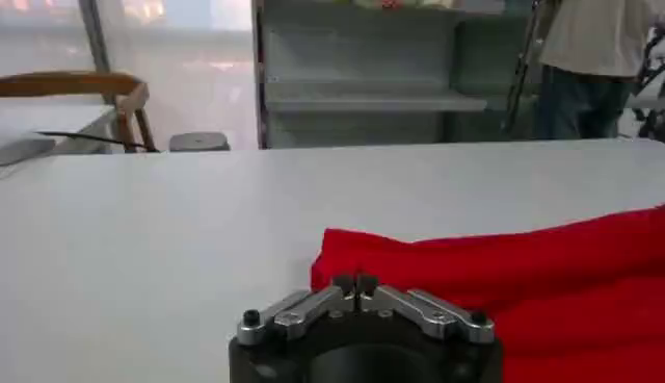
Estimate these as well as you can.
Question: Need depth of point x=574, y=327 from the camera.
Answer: Somewhere near 9.4 inches.

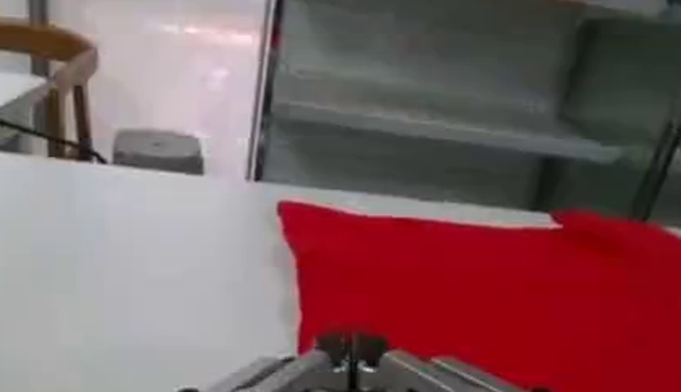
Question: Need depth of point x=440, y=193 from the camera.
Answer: Somewhere near 68.4 inches.

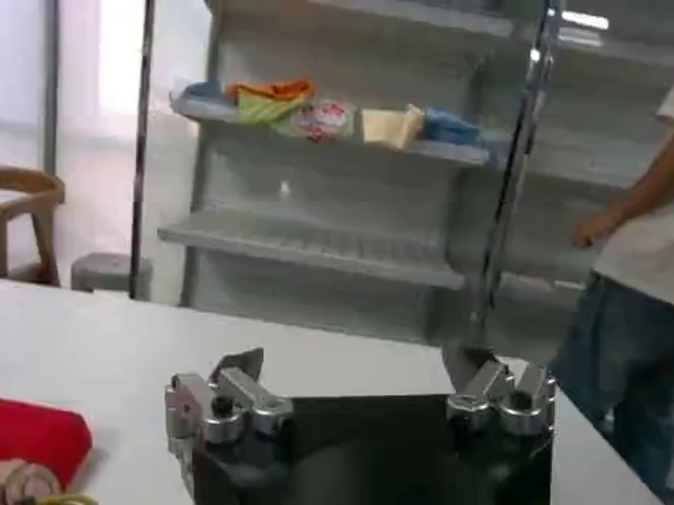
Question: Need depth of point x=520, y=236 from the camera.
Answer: Somewhere near 48.5 inches.

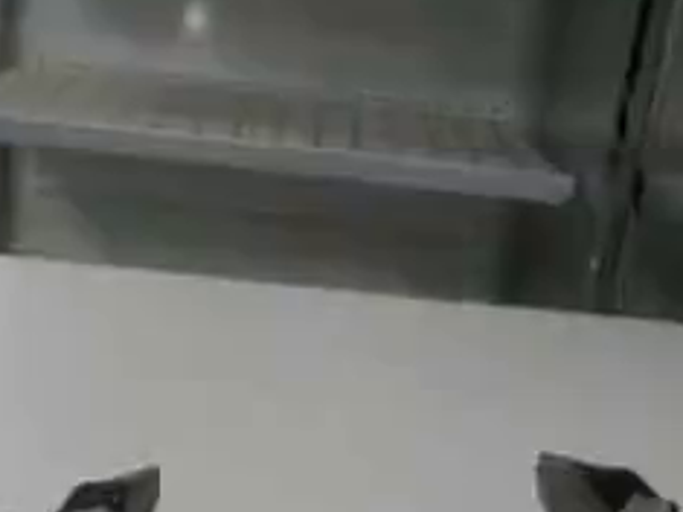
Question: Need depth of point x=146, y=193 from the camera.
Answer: Somewhere near 66.9 inches.

